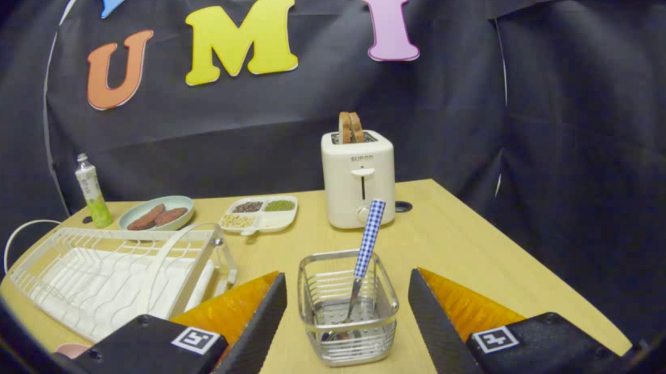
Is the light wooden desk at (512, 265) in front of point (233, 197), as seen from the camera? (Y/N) Y
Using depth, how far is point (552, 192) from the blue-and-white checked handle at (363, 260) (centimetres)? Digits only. 72.7
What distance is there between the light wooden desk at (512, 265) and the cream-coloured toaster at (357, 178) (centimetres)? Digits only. 29.8
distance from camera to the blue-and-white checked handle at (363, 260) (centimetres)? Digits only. 20.7
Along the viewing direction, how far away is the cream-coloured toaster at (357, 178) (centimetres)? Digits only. 41.7
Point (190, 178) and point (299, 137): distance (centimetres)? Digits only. 39.0
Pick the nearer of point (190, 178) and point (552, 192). point (552, 192)
